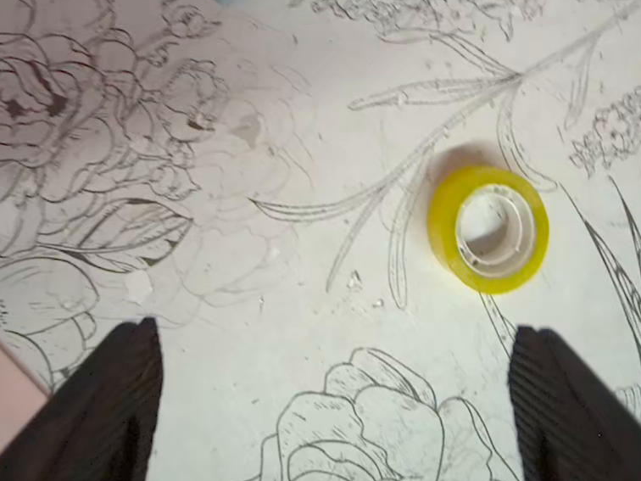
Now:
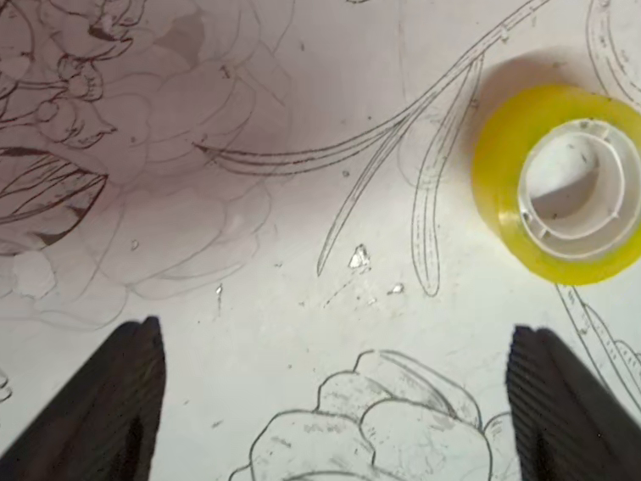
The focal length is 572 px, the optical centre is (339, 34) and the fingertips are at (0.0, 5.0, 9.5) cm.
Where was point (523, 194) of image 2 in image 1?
[459, 235]
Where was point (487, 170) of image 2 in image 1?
[437, 221]
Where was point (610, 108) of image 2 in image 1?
[512, 179]
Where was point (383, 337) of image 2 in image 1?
[369, 338]
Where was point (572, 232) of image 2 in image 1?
[491, 260]
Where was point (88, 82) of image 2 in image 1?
[185, 156]
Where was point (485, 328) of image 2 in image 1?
[437, 333]
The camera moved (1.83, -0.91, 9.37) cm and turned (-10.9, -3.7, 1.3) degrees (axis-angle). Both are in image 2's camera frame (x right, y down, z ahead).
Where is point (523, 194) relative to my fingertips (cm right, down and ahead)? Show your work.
Same point in image 1: (459, 235)
Lens distortion: small, but non-square pixels can throw off triangulation
Depth ≈ 15.1 cm
Right of the camera ≈ 4.9 cm
Down from the camera ≈ 4.0 cm
From the fingertips = (right, down, depth) − fingertips = (4.9, 4.0, 15.1) − (0.0, 5.0, 9.5) = (4.9, -1.0, 5.6) cm
Between the fingers? no
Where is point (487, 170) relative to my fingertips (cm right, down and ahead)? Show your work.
Same point in image 1: (437, 221)
Lens distortion: small, but non-square pixels can throw off triangulation
Depth ≈ 15.5 cm
Right of the camera ≈ 4.0 cm
Down from the camera ≈ 3.5 cm
From the fingertips = (right, down, depth) − fingertips = (4.0, 3.5, 15.5) − (0.0, 5.0, 9.5) = (4.0, -1.5, 6.0) cm
Between the fingers? no
